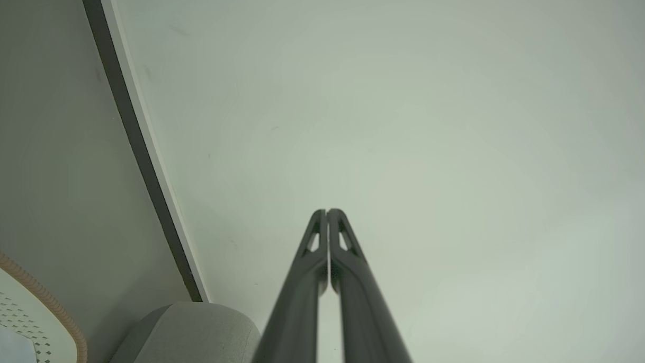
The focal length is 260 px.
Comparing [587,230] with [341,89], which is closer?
[341,89]

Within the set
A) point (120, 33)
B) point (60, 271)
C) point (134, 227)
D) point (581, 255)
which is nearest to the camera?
point (60, 271)

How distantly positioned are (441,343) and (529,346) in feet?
1.283

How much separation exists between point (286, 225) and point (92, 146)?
1.625ft

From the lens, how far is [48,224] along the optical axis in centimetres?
44.9

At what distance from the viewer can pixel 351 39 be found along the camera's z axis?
541 millimetres

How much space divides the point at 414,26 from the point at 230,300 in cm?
100.1

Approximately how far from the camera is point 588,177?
2.118 ft

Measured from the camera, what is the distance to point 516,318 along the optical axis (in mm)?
929

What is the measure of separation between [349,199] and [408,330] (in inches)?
25.38

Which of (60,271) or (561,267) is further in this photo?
(561,267)

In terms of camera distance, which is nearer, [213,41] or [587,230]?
[213,41]

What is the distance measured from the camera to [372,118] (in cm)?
61.3

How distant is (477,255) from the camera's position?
0.788 m

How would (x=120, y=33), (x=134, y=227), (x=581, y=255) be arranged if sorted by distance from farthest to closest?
(x=581, y=255), (x=134, y=227), (x=120, y=33)

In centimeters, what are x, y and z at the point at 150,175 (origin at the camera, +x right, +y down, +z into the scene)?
(-46.6, -1.7, 69.1)

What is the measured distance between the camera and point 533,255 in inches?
30.59

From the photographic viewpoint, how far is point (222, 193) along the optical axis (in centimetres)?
71.8

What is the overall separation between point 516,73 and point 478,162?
0.210 m

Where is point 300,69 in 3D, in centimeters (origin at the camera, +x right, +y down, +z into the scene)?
(-4.7, -24.2, 57.0)

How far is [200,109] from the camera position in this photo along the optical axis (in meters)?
0.614

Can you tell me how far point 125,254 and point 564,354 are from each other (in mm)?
1735

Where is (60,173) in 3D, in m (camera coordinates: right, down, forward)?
(-0.505, -0.017, 0.475)
